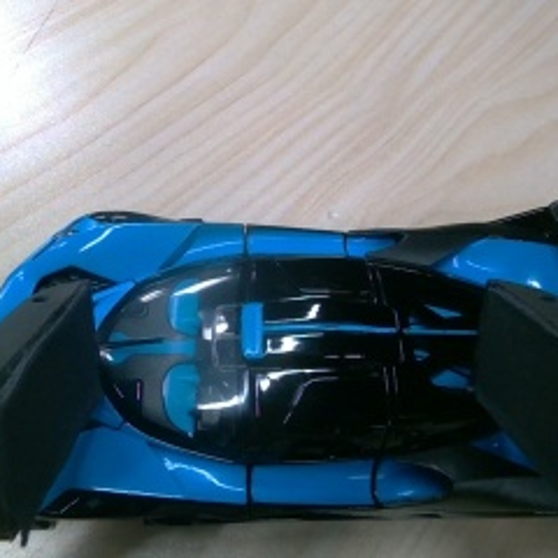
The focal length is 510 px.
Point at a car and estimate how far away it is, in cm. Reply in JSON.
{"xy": [289, 408], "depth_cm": 9.4}
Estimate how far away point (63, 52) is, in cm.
17.9
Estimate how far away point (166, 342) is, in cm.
10.5
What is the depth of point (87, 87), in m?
0.172
